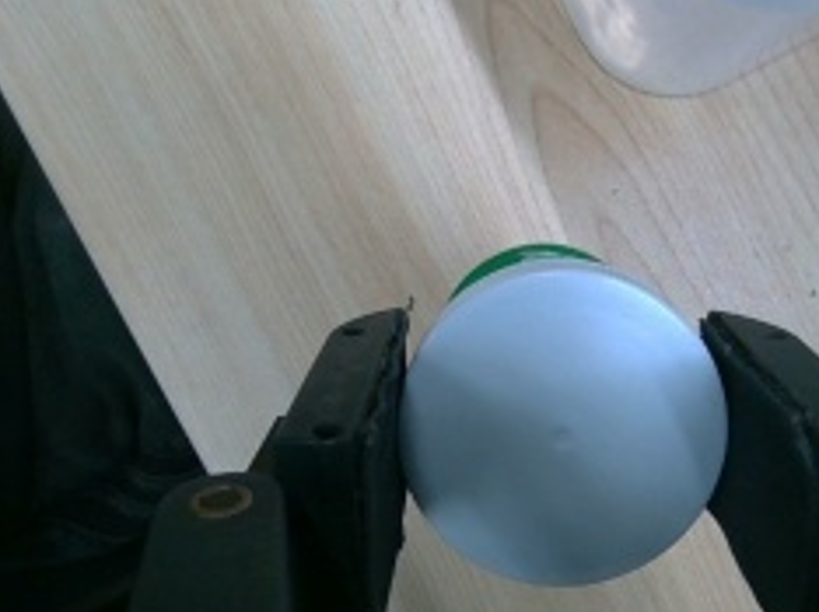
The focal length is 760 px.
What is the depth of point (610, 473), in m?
0.085
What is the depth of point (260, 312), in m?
0.217
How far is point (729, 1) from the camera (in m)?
0.203
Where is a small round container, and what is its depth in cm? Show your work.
Location: (561, 445)
Edges: (427, 332), (694, 519)
Apparent size = sqrt((694 - 427)^2 + (519 - 332)^2) = 326 px
True size: about 3.7 cm
Distance = focal length * true size / apparent size = 760 * 3.7 / 326 = 8.6 cm
